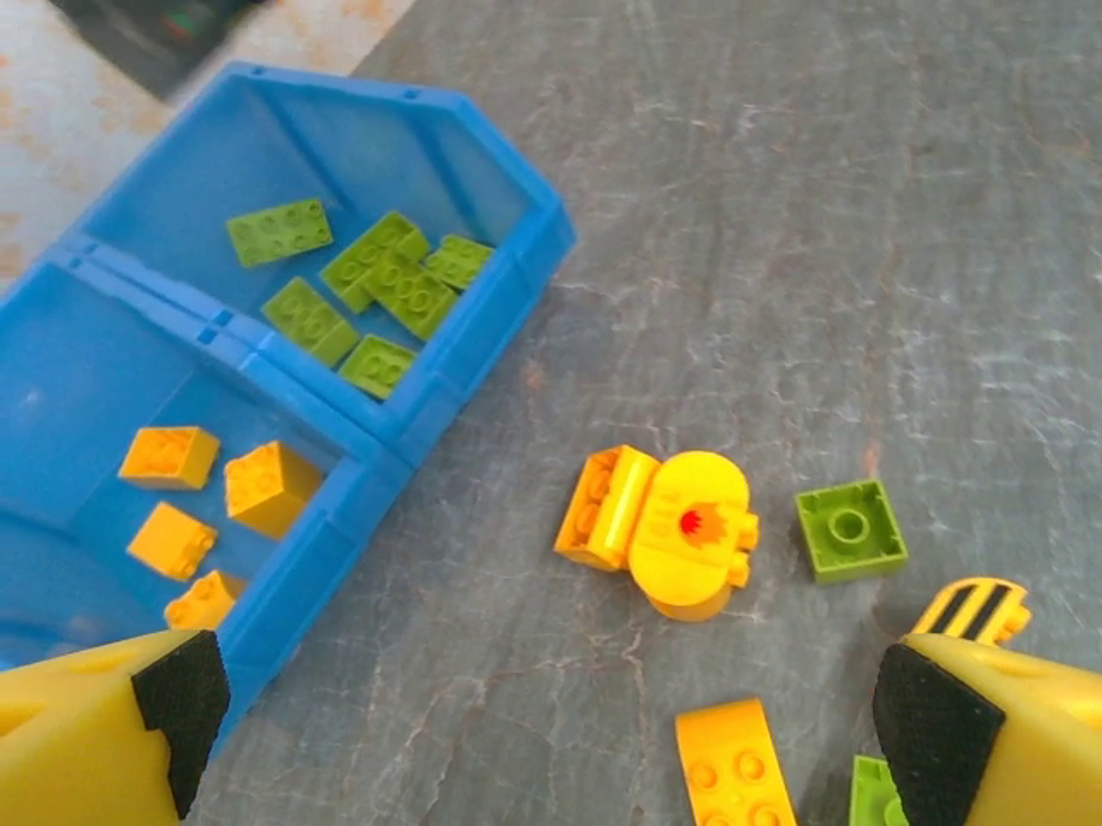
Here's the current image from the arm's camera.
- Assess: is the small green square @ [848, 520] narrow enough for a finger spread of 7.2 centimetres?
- Yes.
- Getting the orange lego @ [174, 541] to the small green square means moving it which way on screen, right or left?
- Right.
